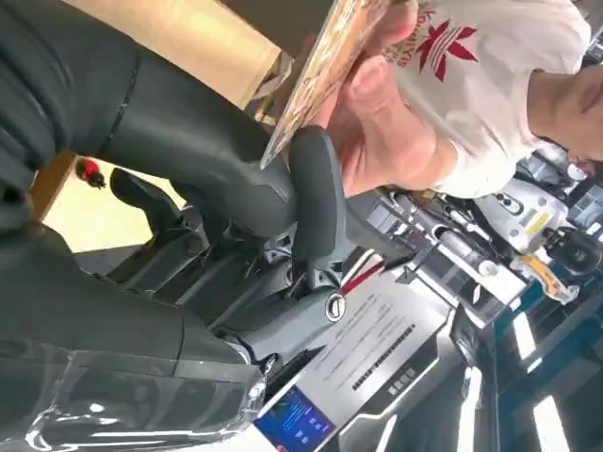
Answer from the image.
> So which is further, the spot at <484, 210> or the spot at <443, 308>?
The spot at <443, 308>
> What's the depth to the spot at <370, 340> (feet)?
Around 18.1 ft
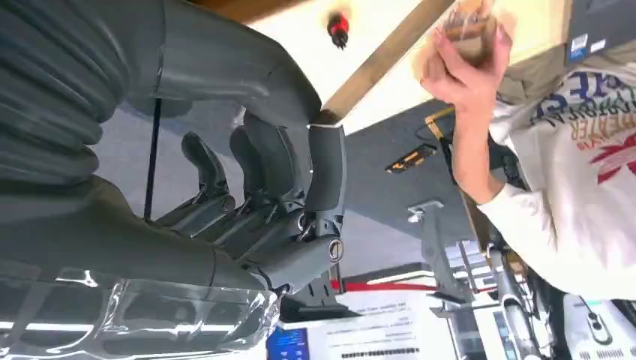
> So which is further, the spot at <310, 295> or the spot at <573, 39>?
The spot at <310, 295>
> What's the depth to the spot at <430, 149> (feet)?
Around 7.4 ft
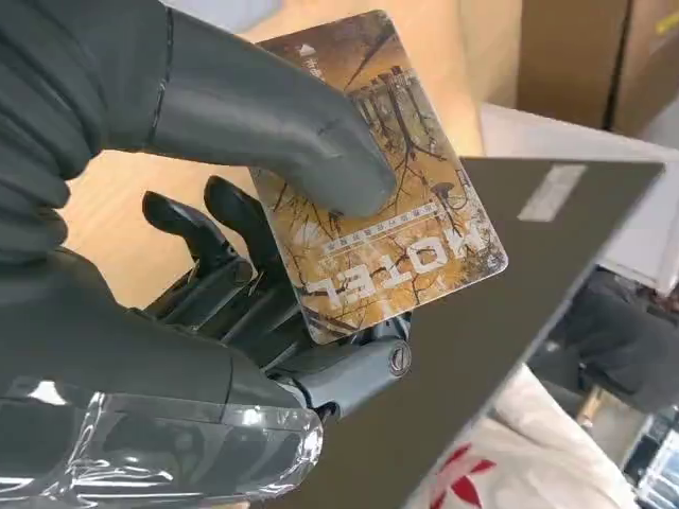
> So which is further, the spot at <502, 25> or the spot at <563, 195>?
The spot at <502, 25>
> What's the depth to the spot at <569, 95> (feet)?
Around 1.7 ft
